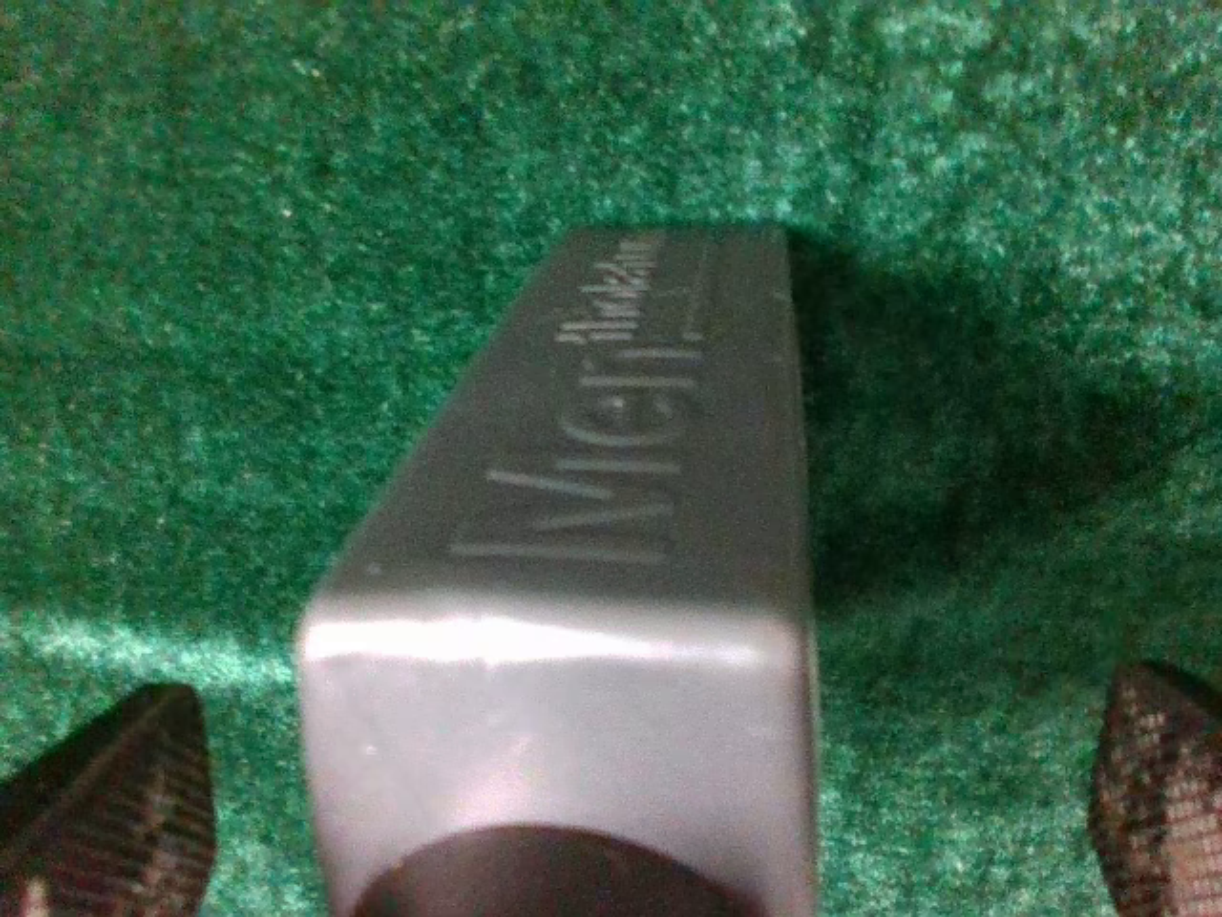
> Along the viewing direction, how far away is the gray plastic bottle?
about 7.3 centimetres
